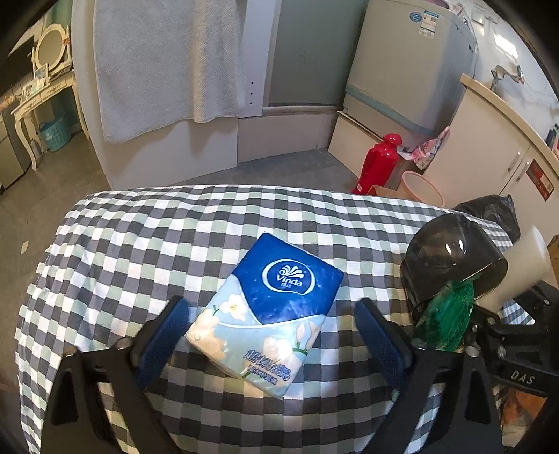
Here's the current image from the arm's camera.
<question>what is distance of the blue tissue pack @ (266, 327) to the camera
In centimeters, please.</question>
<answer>9.0 cm</answer>
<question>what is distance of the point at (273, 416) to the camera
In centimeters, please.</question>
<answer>7.9 cm</answer>
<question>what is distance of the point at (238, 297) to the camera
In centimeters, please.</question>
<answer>9.7 cm</answer>
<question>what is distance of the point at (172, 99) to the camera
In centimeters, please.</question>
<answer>57.9 cm</answer>
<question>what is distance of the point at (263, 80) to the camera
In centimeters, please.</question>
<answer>73.7 cm</answer>
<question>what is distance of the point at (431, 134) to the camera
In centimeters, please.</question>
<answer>71.3 cm</answer>
